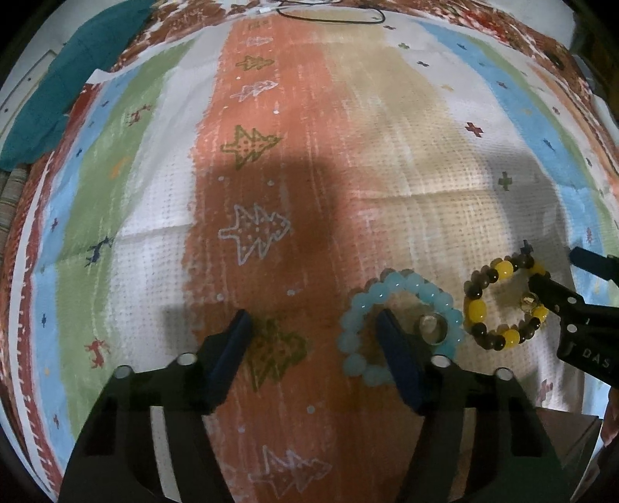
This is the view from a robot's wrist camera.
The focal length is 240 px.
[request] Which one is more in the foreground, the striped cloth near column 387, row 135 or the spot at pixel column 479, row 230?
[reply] spot at pixel column 479, row 230
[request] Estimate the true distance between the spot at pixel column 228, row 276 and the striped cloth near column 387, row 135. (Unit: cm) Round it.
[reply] 14
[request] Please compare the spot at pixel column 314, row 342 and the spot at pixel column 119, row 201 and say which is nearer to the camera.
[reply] spot at pixel column 314, row 342
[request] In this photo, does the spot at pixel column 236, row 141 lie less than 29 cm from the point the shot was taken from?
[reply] Yes
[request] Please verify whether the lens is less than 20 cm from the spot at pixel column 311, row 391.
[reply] Yes
